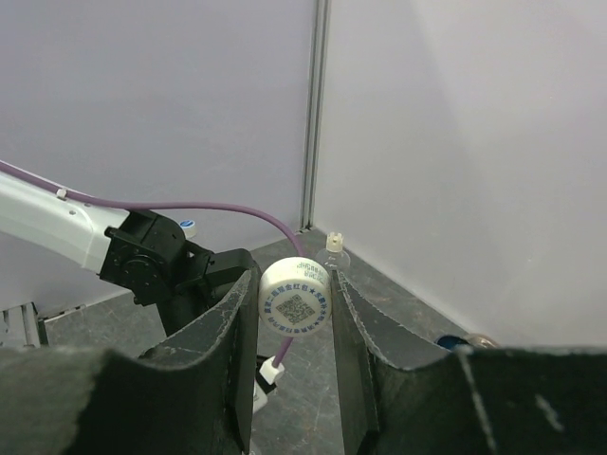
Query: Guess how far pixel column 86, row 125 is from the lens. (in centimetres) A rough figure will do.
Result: 70cm.
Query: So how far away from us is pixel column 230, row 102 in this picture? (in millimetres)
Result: It's 857mm away.
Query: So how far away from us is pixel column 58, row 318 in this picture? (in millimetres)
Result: 743mm, roughly.
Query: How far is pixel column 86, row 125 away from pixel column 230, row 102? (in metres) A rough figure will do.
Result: 0.31m
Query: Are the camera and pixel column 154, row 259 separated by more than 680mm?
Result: nope
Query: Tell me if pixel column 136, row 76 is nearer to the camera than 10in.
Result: nope
